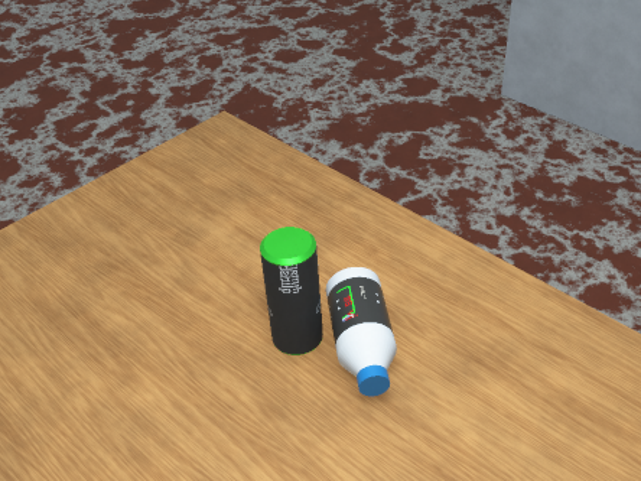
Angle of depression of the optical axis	41°
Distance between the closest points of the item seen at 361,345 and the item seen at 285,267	0.8cm
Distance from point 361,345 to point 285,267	10.6cm
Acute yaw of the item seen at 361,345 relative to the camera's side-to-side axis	83°
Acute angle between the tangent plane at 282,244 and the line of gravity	90°
